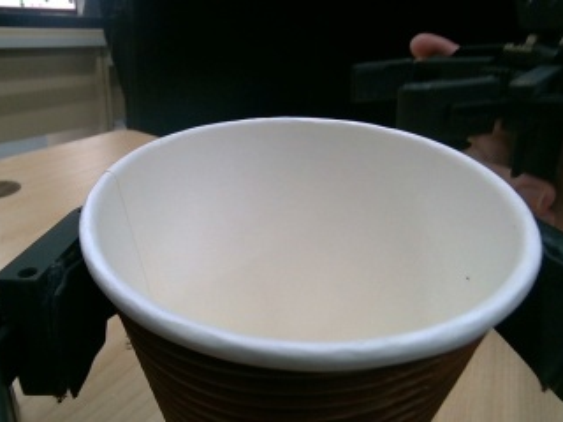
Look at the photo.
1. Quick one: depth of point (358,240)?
About 0.116 metres.
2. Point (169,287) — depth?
About 0.100 metres.
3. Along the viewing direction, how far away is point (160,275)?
About 0.098 metres.
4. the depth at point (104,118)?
About 1.774 metres.
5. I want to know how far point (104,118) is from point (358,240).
About 1.928 metres.
